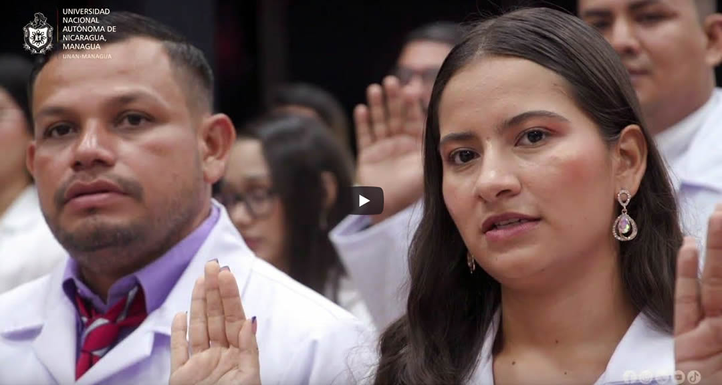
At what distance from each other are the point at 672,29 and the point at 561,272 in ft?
6.62

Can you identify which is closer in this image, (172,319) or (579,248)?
(579,248)

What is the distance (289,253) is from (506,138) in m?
2.91

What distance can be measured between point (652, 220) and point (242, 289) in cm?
106

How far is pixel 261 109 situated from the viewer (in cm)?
838

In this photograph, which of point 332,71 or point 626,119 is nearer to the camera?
point 626,119

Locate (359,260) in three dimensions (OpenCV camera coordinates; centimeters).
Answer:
(0, 17, 571)

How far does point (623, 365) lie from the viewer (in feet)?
12.9

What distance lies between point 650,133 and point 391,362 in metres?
0.66

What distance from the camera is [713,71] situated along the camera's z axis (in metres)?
6.48

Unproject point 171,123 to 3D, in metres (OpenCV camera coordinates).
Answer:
(-0.43, -0.15, 5.14)

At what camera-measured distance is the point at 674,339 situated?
3727mm

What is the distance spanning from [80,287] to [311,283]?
1663mm

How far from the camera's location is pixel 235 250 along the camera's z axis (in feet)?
16.9

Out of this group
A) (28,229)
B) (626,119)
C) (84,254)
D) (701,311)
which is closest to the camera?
(701,311)

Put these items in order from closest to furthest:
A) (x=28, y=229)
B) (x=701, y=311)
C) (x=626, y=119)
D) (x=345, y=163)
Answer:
1. (x=701, y=311)
2. (x=626, y=119)
3. (x=28, y=229)
4. (x=345, y=163)

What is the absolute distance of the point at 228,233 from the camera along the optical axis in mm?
5187

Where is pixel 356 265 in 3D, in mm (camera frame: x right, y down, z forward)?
(-11, 184, 5723)

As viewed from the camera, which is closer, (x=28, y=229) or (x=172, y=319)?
(x=172, y=319)

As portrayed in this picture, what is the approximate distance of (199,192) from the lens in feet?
17.2

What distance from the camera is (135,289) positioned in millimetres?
5098

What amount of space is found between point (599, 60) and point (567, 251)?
403mm

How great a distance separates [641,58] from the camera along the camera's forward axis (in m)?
5.92
